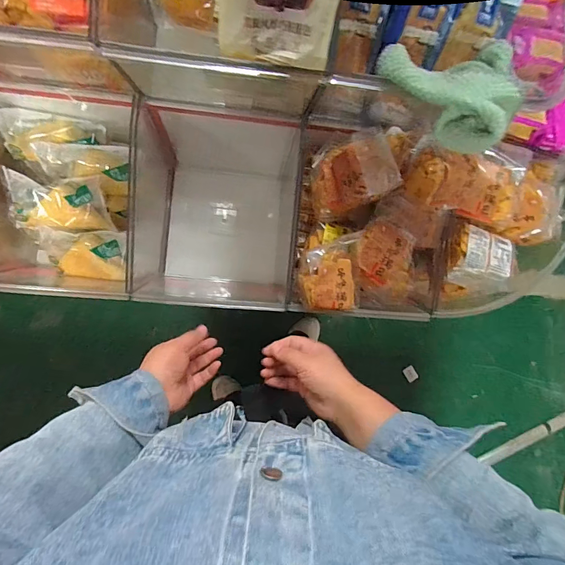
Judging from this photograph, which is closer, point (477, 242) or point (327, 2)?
point (327, 2)

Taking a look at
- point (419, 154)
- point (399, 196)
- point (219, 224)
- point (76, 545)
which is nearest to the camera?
point (76, 545)

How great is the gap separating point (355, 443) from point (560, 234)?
1.838 feet

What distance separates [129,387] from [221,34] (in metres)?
0.378

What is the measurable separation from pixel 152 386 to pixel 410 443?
28.3 centimetres

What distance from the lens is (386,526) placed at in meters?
0.223

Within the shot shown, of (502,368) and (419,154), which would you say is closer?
(419,154)

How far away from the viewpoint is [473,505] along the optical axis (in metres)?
0.333

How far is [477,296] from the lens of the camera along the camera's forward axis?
2.266 feet

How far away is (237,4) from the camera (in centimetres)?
35.5

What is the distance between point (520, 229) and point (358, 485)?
1.809ft

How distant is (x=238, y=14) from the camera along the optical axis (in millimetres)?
361

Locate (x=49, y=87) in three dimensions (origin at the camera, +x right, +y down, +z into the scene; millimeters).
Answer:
(-342, -287, 553)

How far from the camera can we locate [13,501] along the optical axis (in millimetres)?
308

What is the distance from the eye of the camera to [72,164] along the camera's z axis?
0.629 m

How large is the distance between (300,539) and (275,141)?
0.725m

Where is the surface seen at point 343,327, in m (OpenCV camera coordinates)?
(0.254, 0.186, 1.557)

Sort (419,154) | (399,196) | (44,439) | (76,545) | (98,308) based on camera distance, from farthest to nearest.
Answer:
(98,308) → (399,196) → (419,154) → (44,439) → (76,545)

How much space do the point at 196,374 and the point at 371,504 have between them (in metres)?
0.331

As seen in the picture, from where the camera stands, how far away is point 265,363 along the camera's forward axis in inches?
19.89

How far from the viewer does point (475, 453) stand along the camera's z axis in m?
1.530

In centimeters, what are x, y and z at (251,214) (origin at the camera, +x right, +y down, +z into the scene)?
(-6.6, -14.5, 80.6)

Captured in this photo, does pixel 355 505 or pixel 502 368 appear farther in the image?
pixel 502 368
